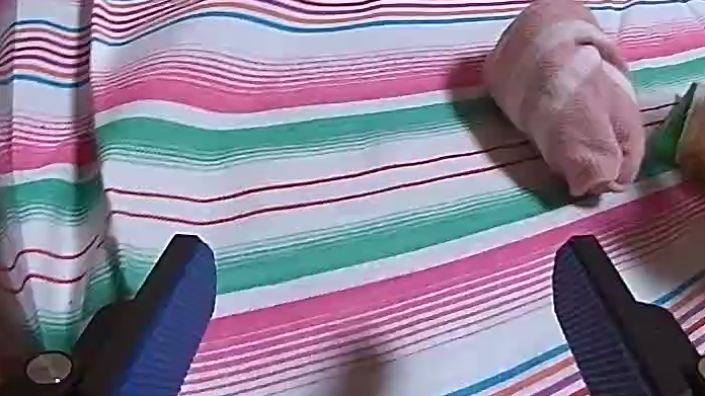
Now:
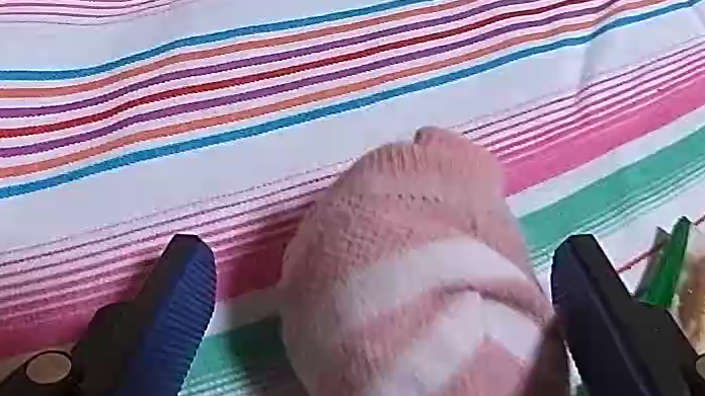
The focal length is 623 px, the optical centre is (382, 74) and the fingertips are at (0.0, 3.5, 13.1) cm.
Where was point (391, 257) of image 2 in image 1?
[559, 23]
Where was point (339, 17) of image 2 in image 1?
out of view
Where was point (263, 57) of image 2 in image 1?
out of view
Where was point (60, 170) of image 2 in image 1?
[341, 24]
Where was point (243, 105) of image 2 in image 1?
[439, 10]
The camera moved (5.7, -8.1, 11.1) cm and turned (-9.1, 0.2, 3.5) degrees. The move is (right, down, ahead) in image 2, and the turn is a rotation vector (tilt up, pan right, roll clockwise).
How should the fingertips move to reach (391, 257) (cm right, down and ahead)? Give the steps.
Match in image 1: (559, 23)
Lens distortion: small
Without the rotation = (559, 23) rotated by (9.1, -0.2, -3.5) degrees = (555, -90)
Shift in y = -90 - 257 = -347 px
Pixels from centre = -90 - 74 = -164 px
Depth = (focal length · move down - pixels from centre · move ahead) / shift = (623 · (-8.1) - (-164) · 11.1) / (-347) = (-5046.3 - (-1820.4)) / (-347) = -3225.9 / (-347) = 9.3 cm
Right of the camera = (x - centre x) · depth / focal length = (391 - 382) · 9.3 / 623 = 0.1 cm
Down from the camera = (y - centre y) · depth / focal length = (257 - 74) · 9.3 / 623 = 2.7 cm
Offset = (right, down, depth) - fingertips = (0.1, 2.7, 9.3) - (0.0, 3.5, 13.1) = (0.1, -0.8, -3.8) cm
Between the fingers? maybe
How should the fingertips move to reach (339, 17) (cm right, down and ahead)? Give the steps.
Match in image 1: out of view, so can't triangulate
Depth by eye ≈ 18.1 cm
Right of the camera = (x - centre x) · depth / focal length = (339 - 382) · 18.1 / 623 = -1.2 cm
Down from the camera = (y - centre y) · depth / focal length = (17 - 74) · 18.1 / 623 = -1.7 cm
Offset = (right, down, depth) - fingertips = (-1.2, -1.7, 18.1) - (0.0, 3.5, 13.1) = (-1.2, -5.2, 5.0) cm
Between the fingers? no
